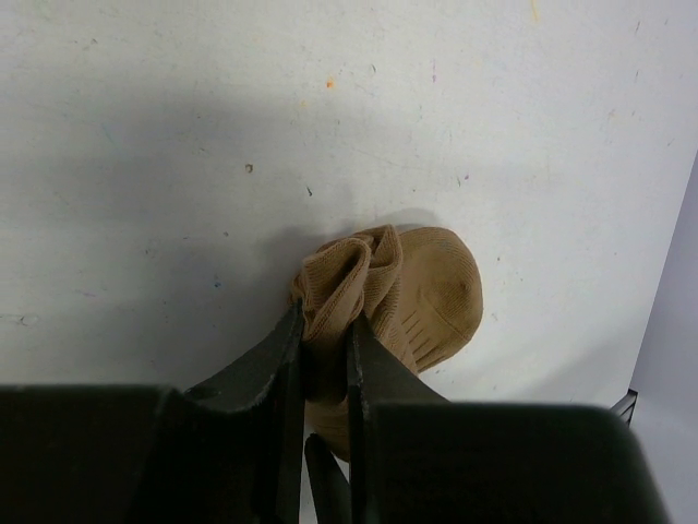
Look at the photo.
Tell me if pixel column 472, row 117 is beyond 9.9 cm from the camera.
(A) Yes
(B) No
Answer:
A
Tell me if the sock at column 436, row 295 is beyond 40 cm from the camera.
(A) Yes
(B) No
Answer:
B
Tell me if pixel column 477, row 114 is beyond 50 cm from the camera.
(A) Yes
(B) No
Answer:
B
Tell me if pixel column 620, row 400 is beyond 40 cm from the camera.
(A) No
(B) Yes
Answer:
B
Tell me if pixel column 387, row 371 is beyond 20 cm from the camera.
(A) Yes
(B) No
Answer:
B
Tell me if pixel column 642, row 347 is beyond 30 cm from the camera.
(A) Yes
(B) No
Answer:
A
